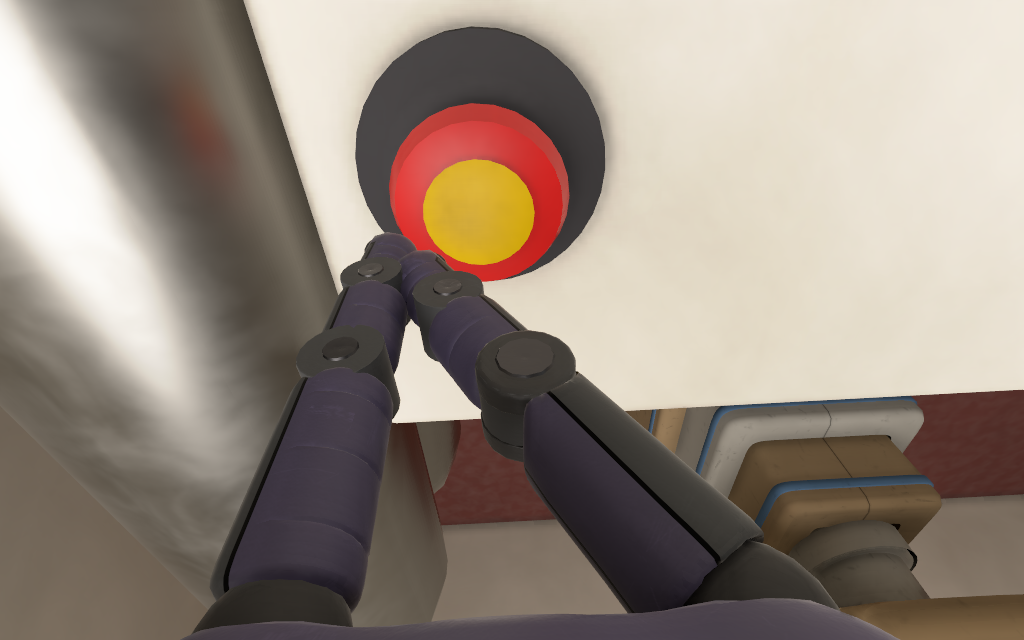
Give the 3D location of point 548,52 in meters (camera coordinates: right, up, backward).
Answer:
(0.015, 0.112, -0.189)

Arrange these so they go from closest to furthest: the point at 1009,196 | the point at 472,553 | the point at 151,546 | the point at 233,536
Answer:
the point at 233,536 < the point at 1009,196 < the point at 151,546 < the point at 472,553

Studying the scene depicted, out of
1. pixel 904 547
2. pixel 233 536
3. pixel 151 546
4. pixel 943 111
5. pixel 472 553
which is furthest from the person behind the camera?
pixel 472 553

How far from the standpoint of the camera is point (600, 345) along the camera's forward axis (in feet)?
0.990

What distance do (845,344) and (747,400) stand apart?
7.4 centimetres

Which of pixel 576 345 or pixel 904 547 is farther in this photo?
pixel 904 547

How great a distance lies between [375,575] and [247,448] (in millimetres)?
232

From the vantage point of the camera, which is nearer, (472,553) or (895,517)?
(895,517)

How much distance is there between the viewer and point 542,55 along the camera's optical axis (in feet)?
0.618

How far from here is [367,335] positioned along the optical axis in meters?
0.095

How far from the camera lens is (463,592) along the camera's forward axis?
1.540 metres

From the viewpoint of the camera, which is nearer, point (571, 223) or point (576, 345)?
point (571, 223)

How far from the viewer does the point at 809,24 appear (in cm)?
19.8

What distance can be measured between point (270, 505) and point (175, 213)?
21.4 centimetres

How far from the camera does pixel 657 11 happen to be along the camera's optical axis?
194 millimetres

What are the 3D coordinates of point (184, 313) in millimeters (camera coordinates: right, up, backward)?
(-172, 3, -236)

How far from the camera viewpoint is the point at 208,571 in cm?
36.7

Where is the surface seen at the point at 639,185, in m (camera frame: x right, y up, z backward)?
(0.068, 0.071, -0.238)

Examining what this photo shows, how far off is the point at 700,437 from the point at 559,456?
0.649 m

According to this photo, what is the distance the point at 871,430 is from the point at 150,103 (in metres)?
0.753

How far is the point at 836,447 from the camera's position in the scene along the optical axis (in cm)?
56.3

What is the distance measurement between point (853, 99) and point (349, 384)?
0.264m

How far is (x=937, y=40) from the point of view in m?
0.203
